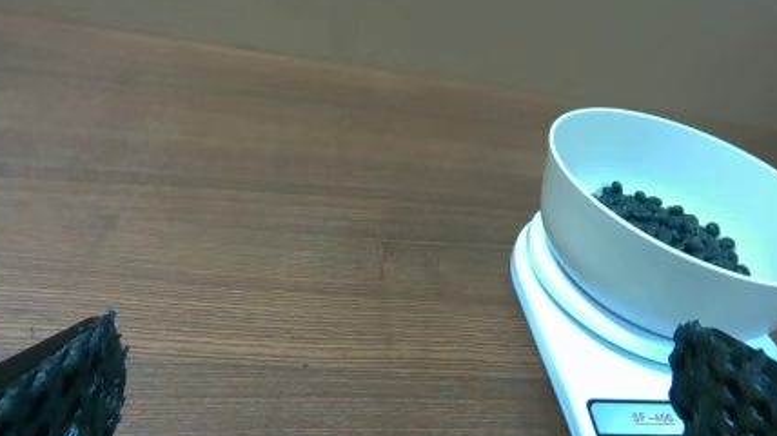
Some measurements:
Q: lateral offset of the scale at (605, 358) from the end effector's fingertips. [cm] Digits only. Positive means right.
10.1
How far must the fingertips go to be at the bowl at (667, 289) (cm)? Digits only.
22.2
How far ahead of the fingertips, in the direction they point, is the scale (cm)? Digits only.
15.5
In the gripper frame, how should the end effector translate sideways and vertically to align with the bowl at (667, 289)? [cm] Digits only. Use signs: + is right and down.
[12.1, 11.2]
